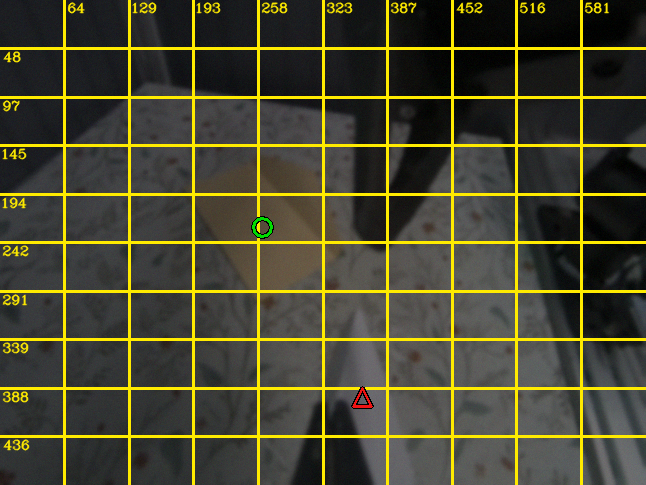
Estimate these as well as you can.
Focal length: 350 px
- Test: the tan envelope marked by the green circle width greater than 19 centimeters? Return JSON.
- {"result": false}
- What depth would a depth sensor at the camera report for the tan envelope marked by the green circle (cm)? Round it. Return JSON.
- {"result_cm": 46}
